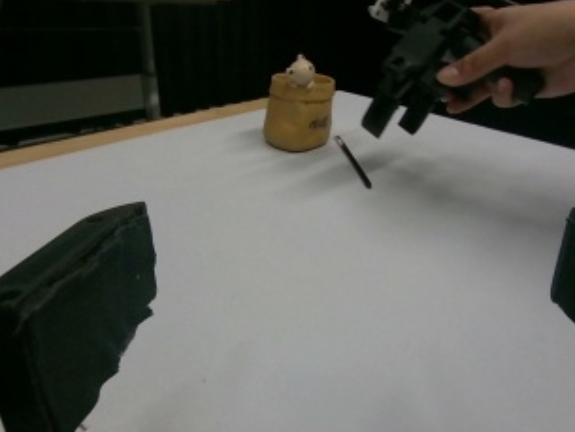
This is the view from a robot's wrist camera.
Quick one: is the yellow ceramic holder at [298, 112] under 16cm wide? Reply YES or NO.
YES
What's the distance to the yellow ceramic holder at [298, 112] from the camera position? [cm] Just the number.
46.1
